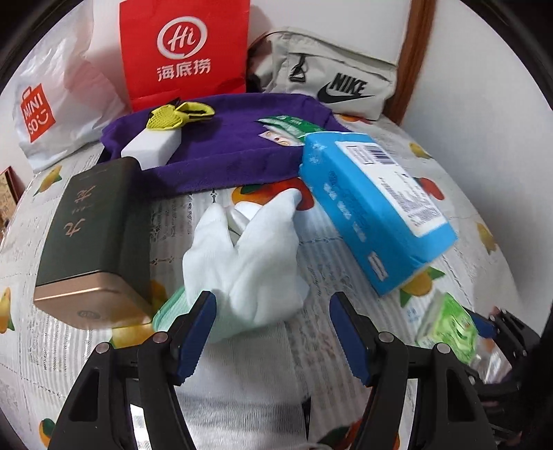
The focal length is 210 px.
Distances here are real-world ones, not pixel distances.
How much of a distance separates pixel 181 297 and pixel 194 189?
0.374ft

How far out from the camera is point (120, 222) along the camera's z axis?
0.344ft

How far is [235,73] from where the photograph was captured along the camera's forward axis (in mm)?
287

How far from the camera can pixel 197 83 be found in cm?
28.3

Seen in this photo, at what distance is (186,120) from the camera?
0.205 metres

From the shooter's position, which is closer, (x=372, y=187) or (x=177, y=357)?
(x=177, y=357)

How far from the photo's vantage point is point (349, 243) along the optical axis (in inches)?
7.03

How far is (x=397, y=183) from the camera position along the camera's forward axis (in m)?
0.155

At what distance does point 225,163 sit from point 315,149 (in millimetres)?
83

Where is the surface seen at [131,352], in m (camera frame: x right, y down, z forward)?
(-0.058, 0.046, 0.064)

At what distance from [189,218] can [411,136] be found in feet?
2.275

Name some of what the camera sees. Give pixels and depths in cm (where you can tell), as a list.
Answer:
- blue tissue box [377,208]: 13.7 cm
- purple towel [225,152]
- fruit-print tablecloth [63,358]
- green tissue pack [446,329]
- dark tin [93,242]: 8.9 cm

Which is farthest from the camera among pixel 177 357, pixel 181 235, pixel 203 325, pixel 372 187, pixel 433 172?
pixel 433 172

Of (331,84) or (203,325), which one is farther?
(331,84)

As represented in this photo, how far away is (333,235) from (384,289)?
0.226 feet

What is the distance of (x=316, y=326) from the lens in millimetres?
140

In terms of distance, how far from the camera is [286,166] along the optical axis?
210 mm

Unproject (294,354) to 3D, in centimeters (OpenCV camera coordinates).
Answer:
(1.4, 7.6, 12.7)
